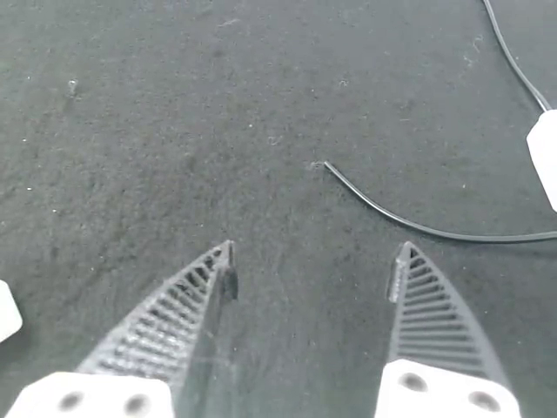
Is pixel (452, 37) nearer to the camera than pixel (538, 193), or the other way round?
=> Pixel (538, 193), I think.
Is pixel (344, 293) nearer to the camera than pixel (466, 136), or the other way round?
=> Pixel (344, 293), I think.
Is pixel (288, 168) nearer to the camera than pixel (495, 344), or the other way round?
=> Pixel (495, 344), I think.
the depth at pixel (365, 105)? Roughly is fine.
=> Depth: 24 centimetres.
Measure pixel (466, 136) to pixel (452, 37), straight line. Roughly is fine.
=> Best guess: 8 centimetres.
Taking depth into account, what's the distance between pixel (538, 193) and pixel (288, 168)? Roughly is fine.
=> Roughly 13 centimetres.
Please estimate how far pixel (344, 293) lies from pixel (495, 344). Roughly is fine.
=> I'd say 7 centimetres.
